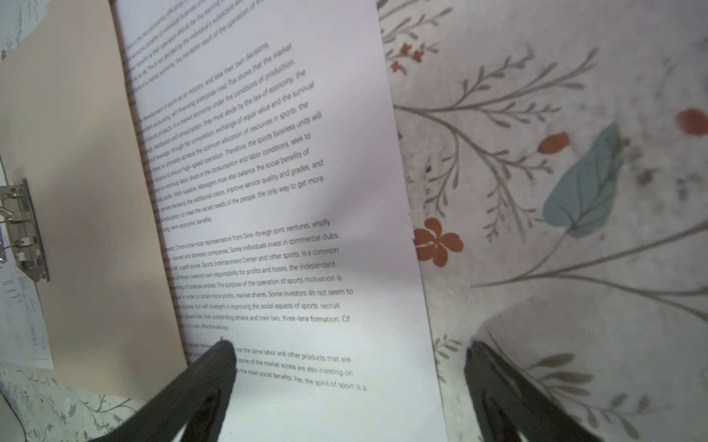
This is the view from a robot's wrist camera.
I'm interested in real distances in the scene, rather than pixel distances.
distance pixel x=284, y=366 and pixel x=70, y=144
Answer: 24.4 centimeters
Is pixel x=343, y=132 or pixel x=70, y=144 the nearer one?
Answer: pixel x=343, y=132
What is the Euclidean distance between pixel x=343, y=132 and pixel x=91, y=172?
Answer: 21.9 centimeters
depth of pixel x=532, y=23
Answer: 7.9 centimeters
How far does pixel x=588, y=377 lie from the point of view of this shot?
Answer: 8.2 centimeters
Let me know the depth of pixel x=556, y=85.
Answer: 7.8 centimeters
